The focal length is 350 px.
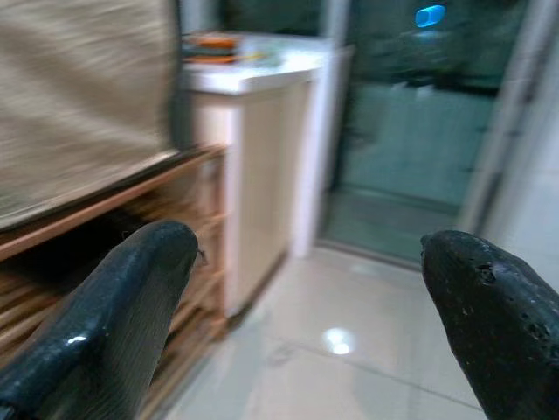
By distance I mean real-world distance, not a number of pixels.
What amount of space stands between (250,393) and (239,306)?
0.864ft

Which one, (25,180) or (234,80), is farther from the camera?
(234,80)

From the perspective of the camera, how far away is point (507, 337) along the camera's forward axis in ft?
0.219

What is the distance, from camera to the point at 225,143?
86.3 cm

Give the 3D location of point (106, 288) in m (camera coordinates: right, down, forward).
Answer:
(-0.031, 0.015, 0.064)

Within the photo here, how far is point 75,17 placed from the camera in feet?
1.488

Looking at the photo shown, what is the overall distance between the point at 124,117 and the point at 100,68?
3.32 inches

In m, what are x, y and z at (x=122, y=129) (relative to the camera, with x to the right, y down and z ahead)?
(-0.248, -0.123, 0.568)

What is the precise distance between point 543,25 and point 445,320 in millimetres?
1291

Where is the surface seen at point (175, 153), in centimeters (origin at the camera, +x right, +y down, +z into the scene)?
(-20.9, -10.8, 72.8)

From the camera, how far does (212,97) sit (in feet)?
2.743

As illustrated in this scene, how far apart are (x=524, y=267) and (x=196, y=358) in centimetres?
104.6

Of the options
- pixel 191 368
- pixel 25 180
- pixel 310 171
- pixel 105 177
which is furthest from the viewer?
pixel 310 171

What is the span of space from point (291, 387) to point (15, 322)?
2.206 ft

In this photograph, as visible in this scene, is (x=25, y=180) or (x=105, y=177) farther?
(x=105, y=177)

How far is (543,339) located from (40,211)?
552 millimetres

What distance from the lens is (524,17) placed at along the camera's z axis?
1.077m

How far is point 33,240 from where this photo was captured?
1.535ft

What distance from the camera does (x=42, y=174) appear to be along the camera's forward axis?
46.6 cm

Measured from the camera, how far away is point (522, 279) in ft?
0.223

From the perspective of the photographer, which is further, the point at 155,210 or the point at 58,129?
the point at 155,210

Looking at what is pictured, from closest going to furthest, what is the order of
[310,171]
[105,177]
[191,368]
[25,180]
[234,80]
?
[25,180]
[105,177]
[234,80]
[191,368]
[310,171]

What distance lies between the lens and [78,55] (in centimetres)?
46.9
